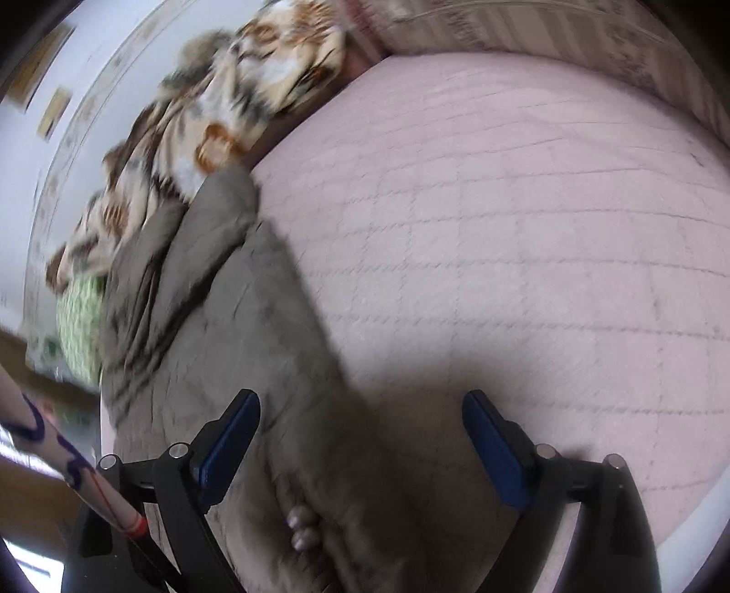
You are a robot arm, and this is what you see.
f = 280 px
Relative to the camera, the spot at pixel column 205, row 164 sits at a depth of 437 millimetres.
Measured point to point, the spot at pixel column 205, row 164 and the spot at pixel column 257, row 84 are 191 millimetres apart.
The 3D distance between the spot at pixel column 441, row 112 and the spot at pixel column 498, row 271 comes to 194 millimetres.
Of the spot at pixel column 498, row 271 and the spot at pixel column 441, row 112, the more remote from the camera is the spot at pixel column 441, row 112.
